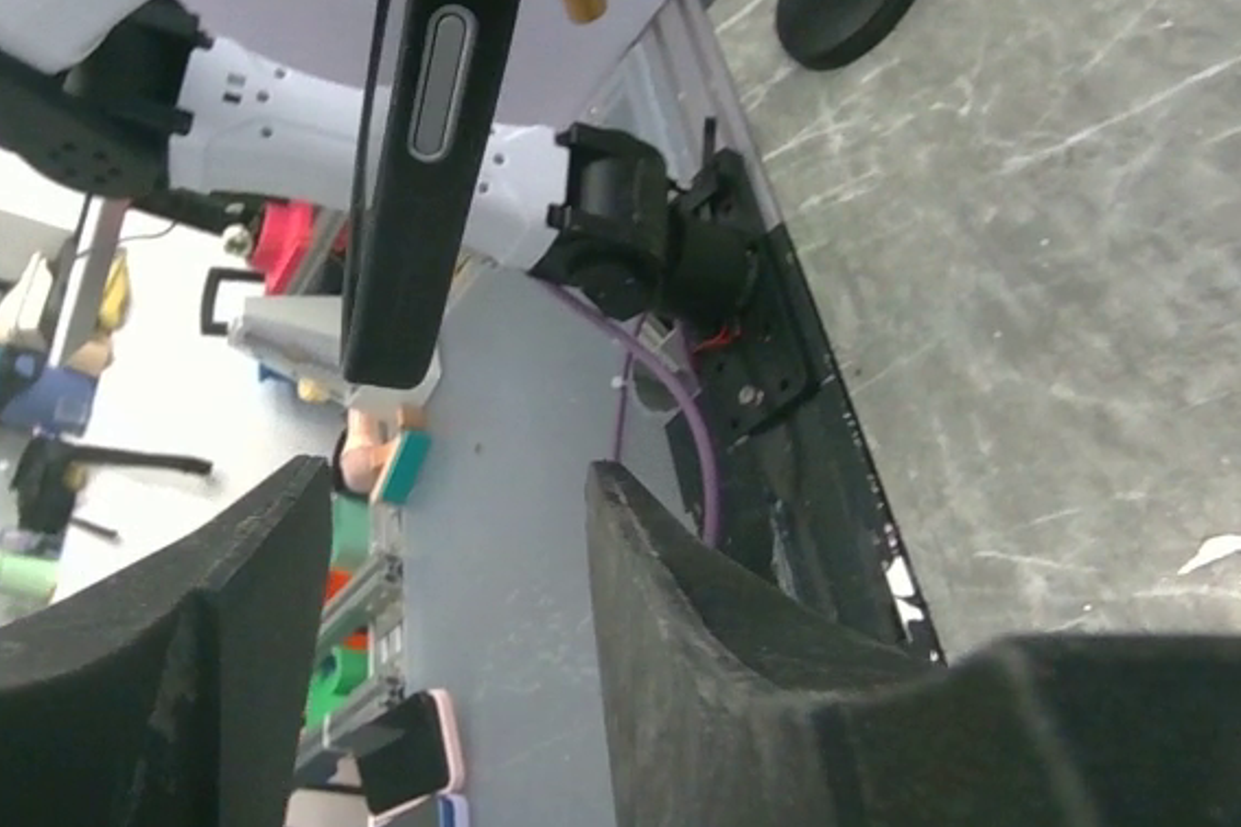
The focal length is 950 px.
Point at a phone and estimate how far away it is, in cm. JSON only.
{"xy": [408, 744], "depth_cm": 74.1}
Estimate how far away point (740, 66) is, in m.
0.651
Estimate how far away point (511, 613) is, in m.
0.709
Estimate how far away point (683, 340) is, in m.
0.596
